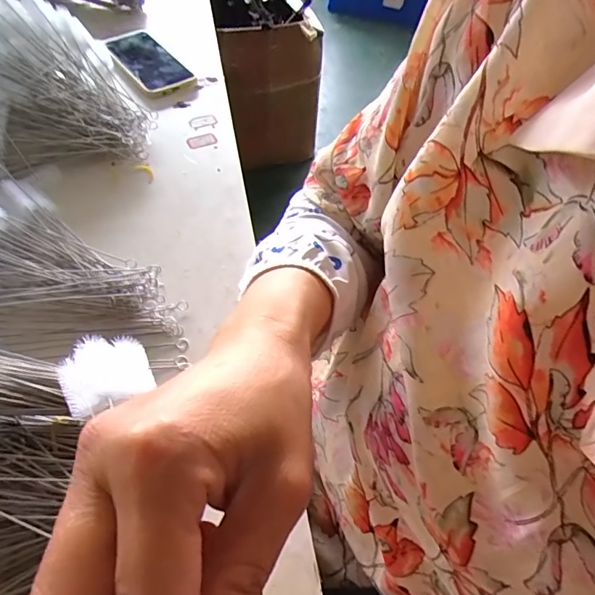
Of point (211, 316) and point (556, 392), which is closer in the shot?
point (556, 392)

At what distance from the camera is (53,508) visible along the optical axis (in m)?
0.28

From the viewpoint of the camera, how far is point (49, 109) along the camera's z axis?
50.3 centimetres

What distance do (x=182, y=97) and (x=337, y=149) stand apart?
0.40 metres

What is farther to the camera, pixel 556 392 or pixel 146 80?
pixel 146 80

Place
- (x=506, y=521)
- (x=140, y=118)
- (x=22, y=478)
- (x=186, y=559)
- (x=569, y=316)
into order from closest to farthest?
(x=186, y=559) < (x=569, y=316) < (x=506, y=521) < (x=22, y=478) < (x=140, y=118)

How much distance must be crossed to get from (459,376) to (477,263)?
4.9 cm

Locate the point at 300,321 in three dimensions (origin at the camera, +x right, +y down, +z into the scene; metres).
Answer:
(0.001, 0.010, 0.191)

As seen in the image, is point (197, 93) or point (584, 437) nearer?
point (584, 437)

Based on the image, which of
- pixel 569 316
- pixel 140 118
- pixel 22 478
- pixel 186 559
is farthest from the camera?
pixel 140 118

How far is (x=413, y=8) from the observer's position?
2275mm

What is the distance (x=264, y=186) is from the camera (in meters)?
1.44

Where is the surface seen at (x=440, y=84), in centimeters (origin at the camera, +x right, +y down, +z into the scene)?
(6.7, -10.0, 21.3)

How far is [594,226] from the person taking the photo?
149mm

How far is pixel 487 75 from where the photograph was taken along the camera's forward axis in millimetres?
168

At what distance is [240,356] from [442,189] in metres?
0.11

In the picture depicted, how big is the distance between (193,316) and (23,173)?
257mm

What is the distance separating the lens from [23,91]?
0.50 meters

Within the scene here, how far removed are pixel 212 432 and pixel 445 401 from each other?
0.11m

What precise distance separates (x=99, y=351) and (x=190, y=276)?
20.0cm

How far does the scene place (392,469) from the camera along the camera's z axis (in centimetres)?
22.2

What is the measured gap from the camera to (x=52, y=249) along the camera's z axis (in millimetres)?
420

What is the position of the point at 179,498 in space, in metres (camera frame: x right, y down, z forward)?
(-0.030, 0.051, 0.115)
